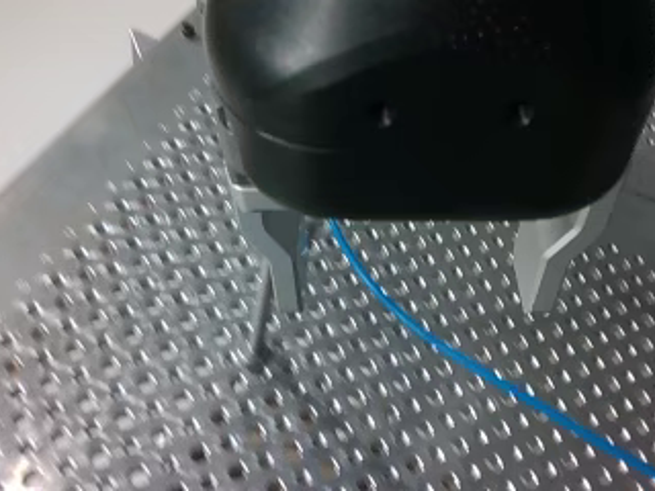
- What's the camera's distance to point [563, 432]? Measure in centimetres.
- From the viewpoint of this photo, point [563, 432] is 34 centimeters away.
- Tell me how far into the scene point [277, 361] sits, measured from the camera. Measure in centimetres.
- By my estimate, point [277, 361] is 34 centimeters from the camera.
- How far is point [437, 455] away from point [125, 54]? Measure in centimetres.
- The Euclidean distance from point [437, 455] to point [125, 54] measures 38 centimeters.
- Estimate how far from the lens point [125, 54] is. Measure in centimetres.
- The distance from the camera to point [125, 54] comes out to 50 centimeters.
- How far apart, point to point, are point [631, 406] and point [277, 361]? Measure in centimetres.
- As the crow flies, point [631, 406] to point [277, 361] is 21 centimeters.
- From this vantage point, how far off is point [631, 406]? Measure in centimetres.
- Point [631, 406] has a depth from the camera of 36 centimeters.
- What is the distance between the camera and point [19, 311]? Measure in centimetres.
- Point [19, 311] lies at roughly 33 centimeters from the camera.
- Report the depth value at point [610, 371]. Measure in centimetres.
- Point [610, 371] sits 37 centimeters from the camera.
